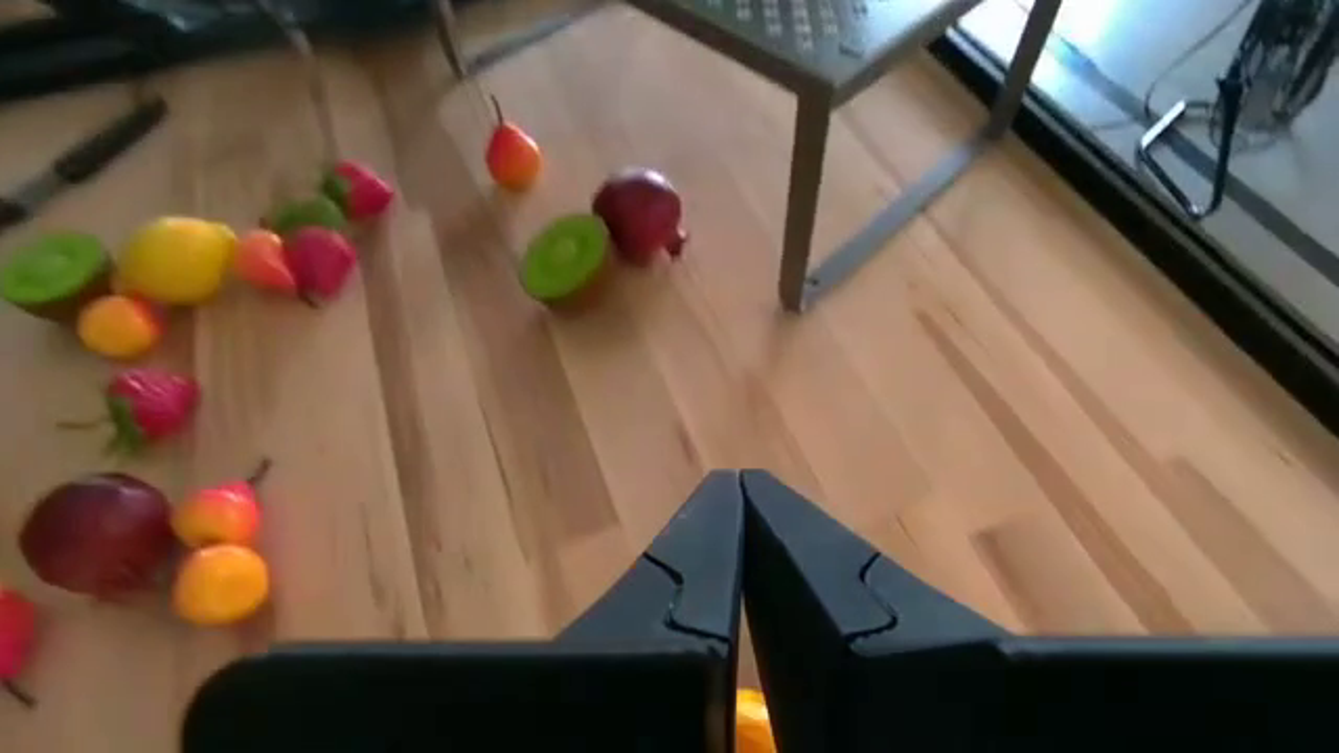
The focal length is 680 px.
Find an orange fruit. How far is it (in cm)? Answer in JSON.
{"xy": [220, 592], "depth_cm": 25.7}
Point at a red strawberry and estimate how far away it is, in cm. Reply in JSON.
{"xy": [15, 607], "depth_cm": 26.2}
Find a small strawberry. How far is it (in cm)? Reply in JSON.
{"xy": [356, 187], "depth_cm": 38.0}
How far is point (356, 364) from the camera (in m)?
0.338
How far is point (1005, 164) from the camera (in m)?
0.410
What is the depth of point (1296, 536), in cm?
27.9
